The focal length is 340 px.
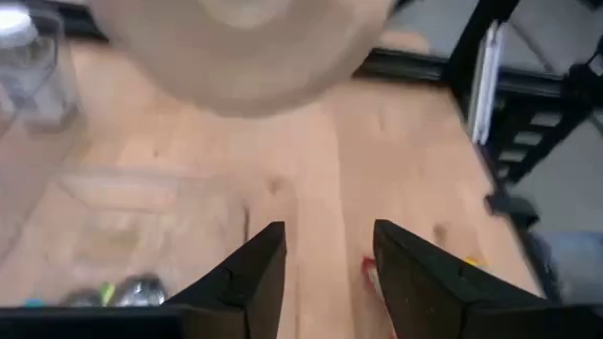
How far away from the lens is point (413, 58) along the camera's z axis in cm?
49.6

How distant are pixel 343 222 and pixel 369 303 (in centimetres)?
7.5

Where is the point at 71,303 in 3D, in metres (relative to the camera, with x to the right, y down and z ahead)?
(-0.165, 0.096, 0.237)

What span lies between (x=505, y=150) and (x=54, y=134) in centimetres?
65.5

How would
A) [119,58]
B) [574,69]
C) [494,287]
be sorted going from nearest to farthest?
1. [494,287]
2. [119,58]
3. [574,69]

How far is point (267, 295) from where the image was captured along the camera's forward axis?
74mm

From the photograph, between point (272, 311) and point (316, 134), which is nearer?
point (272, 311)

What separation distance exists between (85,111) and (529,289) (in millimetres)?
475

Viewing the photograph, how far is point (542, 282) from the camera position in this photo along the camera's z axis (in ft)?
1.020

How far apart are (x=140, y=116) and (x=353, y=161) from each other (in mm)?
238

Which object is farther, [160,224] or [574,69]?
[574,69]

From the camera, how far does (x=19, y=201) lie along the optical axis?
0.282 meters

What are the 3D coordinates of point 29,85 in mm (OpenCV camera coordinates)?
(-245, -76, 298)

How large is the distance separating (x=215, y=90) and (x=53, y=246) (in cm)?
20.0

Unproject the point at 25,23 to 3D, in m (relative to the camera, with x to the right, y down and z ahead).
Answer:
(-0.232, -0.123, 0.278)

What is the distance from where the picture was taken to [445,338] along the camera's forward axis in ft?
0.209

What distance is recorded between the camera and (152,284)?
0.831 feet

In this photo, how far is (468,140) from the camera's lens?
0.425 metres

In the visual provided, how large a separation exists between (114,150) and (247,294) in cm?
32.5

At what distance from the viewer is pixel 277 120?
0.394 metres

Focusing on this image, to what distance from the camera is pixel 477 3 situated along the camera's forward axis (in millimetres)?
446

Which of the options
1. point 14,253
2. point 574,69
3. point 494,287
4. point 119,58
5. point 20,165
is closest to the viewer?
point 494,287

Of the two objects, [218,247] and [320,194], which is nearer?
[218,247]
